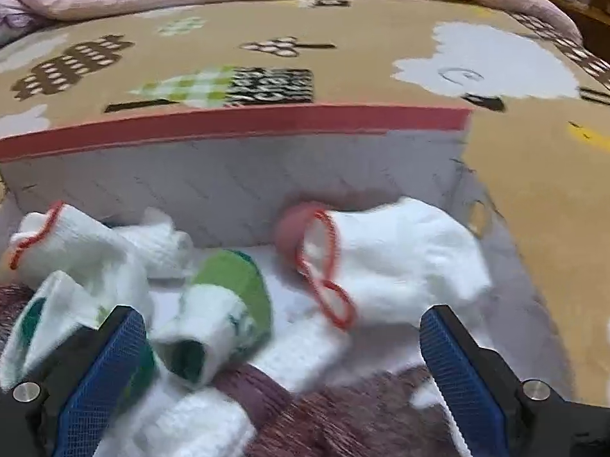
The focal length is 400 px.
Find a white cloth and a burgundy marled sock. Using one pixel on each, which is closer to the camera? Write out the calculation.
White cloth: at (403, 259), depth ≈ 15.9 cm
Burgundy marled sock: at (353, 453), depth ≈ 10.0 cm
Depths: 10.0 < 15.9
Closer: burgundy marled sock
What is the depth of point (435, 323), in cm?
10.0
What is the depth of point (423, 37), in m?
0.533
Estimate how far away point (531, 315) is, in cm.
13.1
